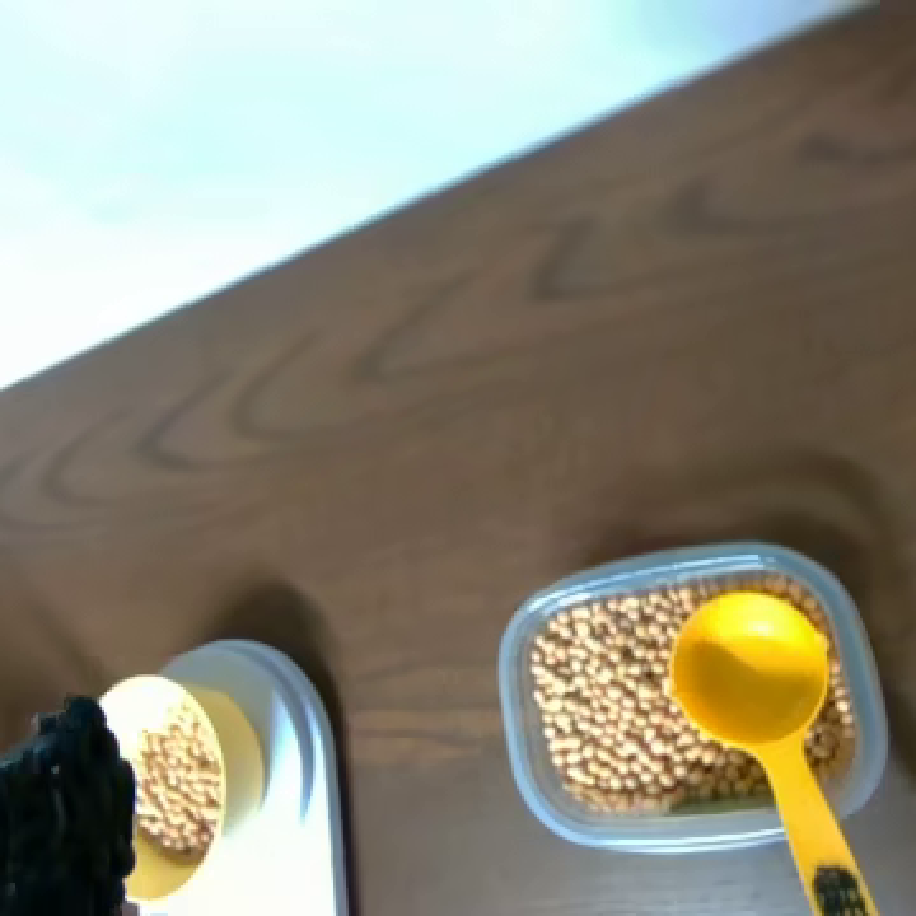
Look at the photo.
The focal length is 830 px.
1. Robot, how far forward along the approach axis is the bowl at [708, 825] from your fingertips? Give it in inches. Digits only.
6.9
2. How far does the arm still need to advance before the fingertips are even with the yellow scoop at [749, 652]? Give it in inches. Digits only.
8.7
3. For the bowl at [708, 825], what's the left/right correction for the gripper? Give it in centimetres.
8.3 right
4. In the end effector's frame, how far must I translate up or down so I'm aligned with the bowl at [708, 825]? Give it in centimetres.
21.1 down
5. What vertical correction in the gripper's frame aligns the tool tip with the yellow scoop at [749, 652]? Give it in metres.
0.158 down
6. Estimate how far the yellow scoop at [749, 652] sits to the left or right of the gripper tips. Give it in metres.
0.105 right
